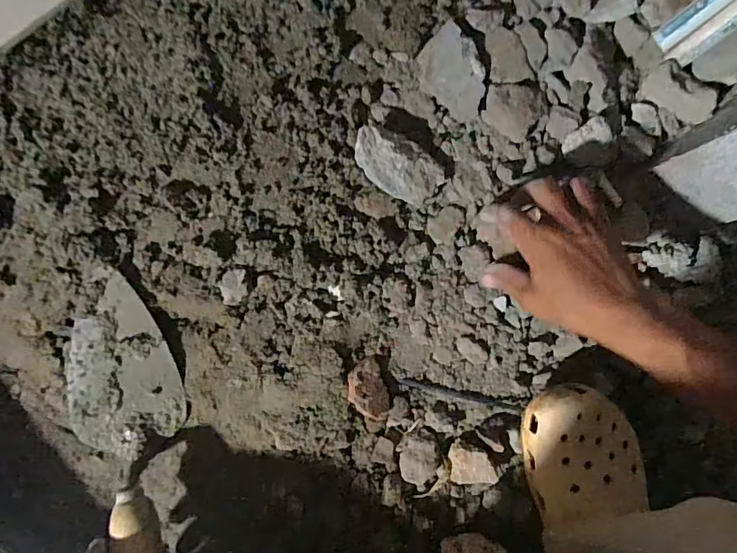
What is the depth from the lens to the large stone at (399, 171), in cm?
43.6
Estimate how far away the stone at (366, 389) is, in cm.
44.3
